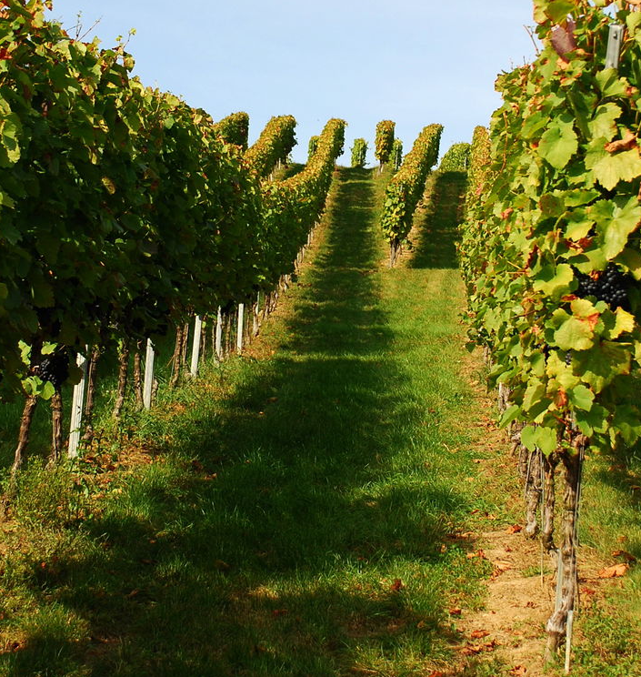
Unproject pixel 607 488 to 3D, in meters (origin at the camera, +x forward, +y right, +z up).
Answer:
(7.96, 2.80, -1.46)

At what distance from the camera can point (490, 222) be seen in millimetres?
8361

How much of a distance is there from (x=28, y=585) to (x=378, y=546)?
2.73 meters

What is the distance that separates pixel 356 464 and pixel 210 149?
4.77m

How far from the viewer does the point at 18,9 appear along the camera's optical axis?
4.88 meters

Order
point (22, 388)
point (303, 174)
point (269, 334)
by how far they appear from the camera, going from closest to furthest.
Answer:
point (22, 388), point (269, 334), point (303, 174)

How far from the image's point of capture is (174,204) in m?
8.22

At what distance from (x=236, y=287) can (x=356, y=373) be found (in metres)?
2.42

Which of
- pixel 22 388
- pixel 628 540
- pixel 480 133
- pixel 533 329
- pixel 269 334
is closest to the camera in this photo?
pixel 22 388

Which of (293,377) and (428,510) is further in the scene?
(293,377)

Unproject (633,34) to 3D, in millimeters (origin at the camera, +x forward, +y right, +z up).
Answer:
(4552, 1757, 1709)

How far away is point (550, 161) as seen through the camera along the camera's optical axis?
15.2 feet

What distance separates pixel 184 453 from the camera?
873cm

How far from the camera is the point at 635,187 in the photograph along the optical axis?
15.1 ft

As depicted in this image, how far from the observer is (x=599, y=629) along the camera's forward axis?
5318 mm

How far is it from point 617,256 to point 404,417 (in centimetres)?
645

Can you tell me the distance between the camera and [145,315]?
24.6ft

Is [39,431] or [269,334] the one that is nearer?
[39,431]

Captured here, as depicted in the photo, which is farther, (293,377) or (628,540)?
(293,377)

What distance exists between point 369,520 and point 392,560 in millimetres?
834

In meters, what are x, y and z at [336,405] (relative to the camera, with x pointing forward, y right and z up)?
(11.24, 0.22, -0.91)

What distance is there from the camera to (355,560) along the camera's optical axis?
646 cm

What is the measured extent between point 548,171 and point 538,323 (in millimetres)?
930
